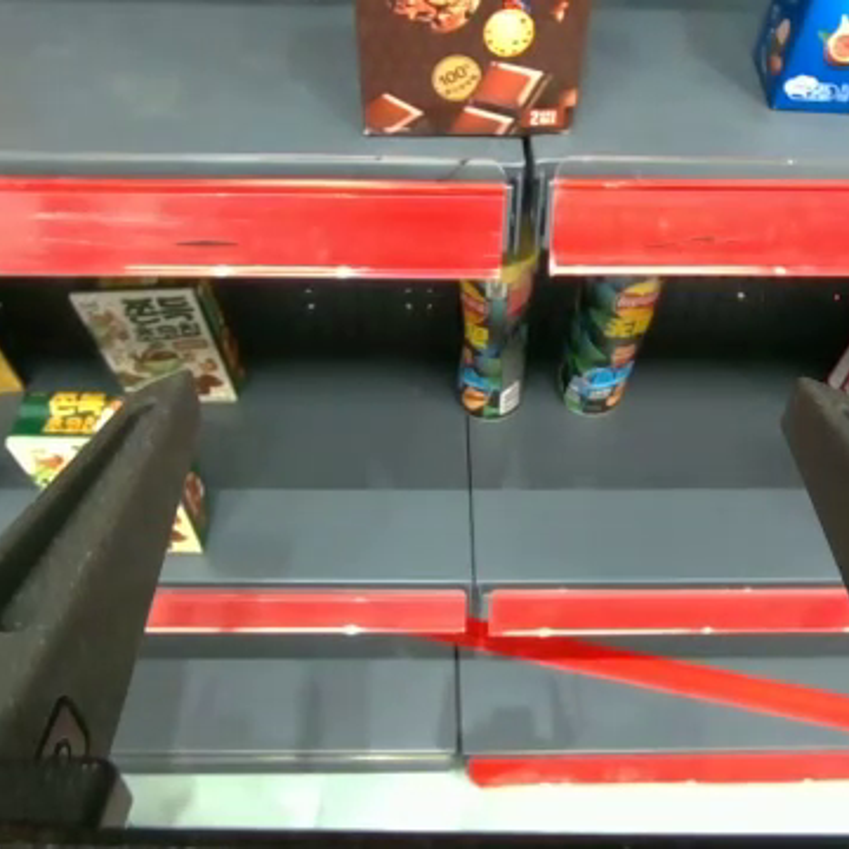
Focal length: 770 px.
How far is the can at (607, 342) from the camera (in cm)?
65.3
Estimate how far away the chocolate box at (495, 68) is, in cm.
31.4
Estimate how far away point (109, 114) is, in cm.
33.7
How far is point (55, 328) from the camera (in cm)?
77.4
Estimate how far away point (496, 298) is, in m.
0.596
